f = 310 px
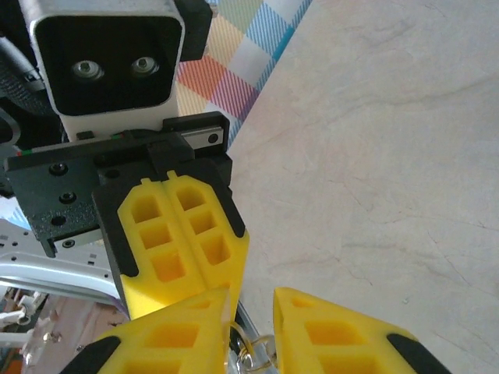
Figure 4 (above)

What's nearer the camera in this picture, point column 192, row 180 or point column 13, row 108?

point column 192, row 180

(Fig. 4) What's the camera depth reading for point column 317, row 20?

roughly 621 millimetres

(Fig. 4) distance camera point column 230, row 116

roughly 772 millimetres

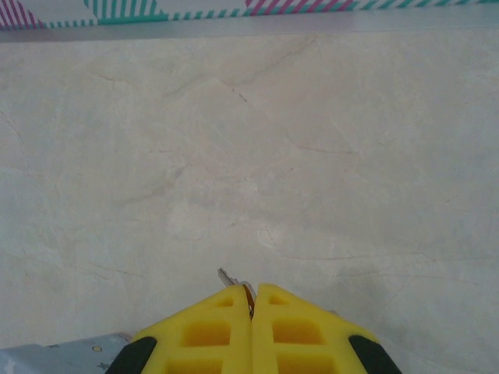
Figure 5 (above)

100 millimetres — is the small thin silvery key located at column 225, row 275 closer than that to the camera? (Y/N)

N

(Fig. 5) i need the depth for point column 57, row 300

roughly 219 millimetres

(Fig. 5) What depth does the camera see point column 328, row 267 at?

roughly 170 millimetres

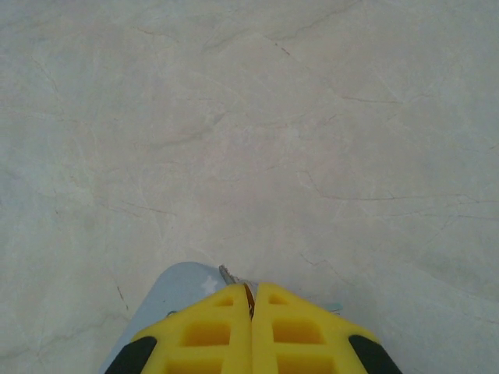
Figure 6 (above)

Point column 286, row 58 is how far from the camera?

roughly 225 millimetres

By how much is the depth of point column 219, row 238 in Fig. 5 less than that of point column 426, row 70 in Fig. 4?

170 millimetres

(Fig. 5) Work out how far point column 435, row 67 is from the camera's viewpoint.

roughly 187 millimetres

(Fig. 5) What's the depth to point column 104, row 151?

roughly 250 millimetres

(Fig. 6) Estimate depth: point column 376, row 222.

roughly 168 millimetres

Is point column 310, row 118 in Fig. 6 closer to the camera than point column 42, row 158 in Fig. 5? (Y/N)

Y

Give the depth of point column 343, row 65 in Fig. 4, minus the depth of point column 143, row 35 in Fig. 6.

216 millimetres

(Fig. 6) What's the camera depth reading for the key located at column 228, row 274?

roughly 179 millimetres

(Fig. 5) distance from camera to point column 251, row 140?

roughly 210 millimetres

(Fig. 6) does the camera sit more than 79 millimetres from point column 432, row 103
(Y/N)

Y

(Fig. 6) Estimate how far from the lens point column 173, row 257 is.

roughly 196 millimetres

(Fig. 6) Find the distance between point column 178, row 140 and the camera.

roughly 227 millimetres

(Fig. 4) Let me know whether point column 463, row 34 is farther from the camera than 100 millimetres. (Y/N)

Y

